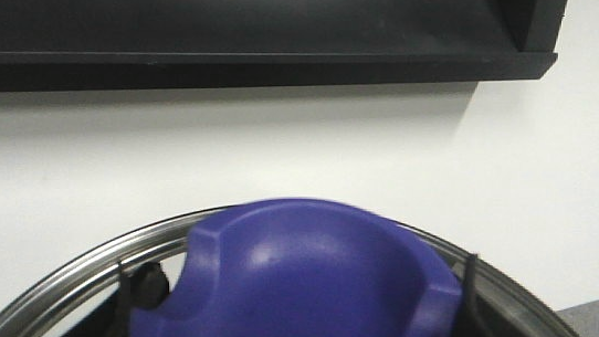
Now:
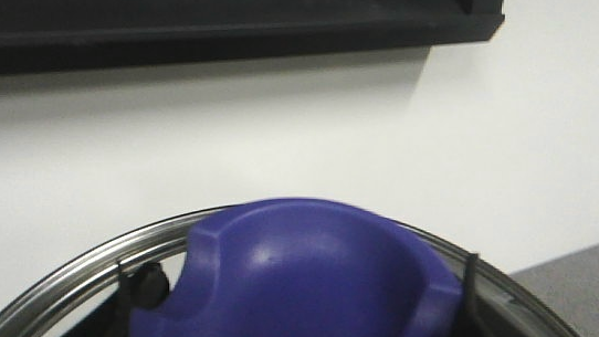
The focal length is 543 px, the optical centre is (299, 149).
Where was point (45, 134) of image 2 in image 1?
[106, 143]
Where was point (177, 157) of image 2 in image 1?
[225, 173]
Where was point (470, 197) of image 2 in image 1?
[509, 232]
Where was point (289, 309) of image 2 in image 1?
moved
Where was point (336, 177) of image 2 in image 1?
[376, 203]
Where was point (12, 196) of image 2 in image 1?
[70, 199]
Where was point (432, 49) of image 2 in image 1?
[479, 84]
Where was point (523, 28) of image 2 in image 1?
[573, 67]
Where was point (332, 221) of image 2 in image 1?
moved
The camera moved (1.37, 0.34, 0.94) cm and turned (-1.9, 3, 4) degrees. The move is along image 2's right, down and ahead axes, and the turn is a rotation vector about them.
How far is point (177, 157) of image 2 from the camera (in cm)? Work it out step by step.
Same point in image 1: (225, 173)
Lens distortion: small
Corrected for the turn = (225, 173) rotated by (1.9, -3, -4) degrees = (197, 161)
Parallax in x = 197 - 177 = 20 px
Pixels from centre = 197 - 299 = -102 px
Depth = (focal length * move right - pixels from centre * move ahead) / parallax = (543 * 1.37 - (-102) * 0.94) / 20 = (743.91 - (-95.88)) / 20 = 839.79 / 20 = 42.0 cm
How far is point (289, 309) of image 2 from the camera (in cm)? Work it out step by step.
Same point in image 1: it moved, so can't triangulate
Depth by eye: about 11.1 cm
